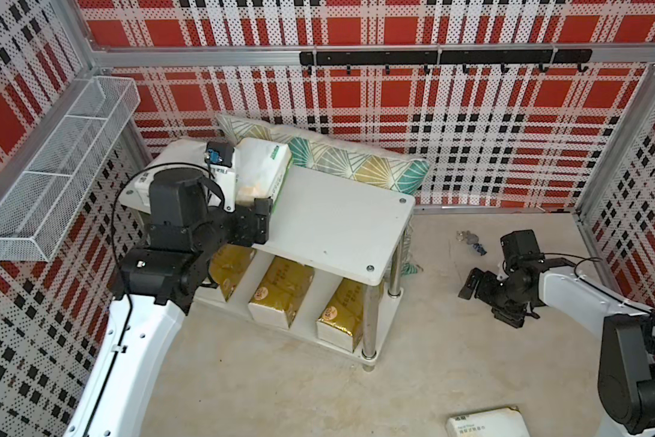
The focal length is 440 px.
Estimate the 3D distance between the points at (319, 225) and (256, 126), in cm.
26.7
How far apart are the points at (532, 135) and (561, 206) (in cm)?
27.3
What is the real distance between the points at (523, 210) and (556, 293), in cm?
64.7
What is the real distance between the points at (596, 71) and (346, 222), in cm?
68.6
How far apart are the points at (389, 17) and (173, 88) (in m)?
0.50
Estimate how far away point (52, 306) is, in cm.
81.6
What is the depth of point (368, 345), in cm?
86.4
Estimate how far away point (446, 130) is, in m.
1.11
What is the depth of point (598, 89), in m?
1.00
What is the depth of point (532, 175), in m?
1.21
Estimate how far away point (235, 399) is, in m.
0.90
